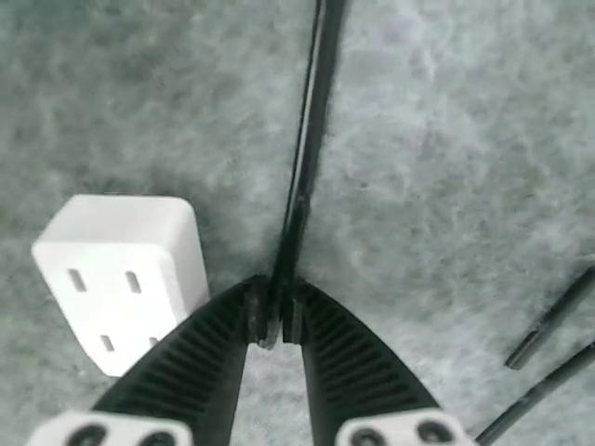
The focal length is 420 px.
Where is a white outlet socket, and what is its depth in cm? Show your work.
Pixel: (122, 278)
Opposite edges: (64, 314), (190, 205)
Apparent size = √((190 − 64)² + (314 − 205)²) = 167 px
Physical size ≈ 4.4 cm
Depth = focal length × physical size ÷ apparent size = 420 × 4.4 ÷ 167 = 11.1 cm
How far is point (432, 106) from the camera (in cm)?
10.0
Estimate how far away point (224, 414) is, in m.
0.092
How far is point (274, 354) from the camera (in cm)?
14.2
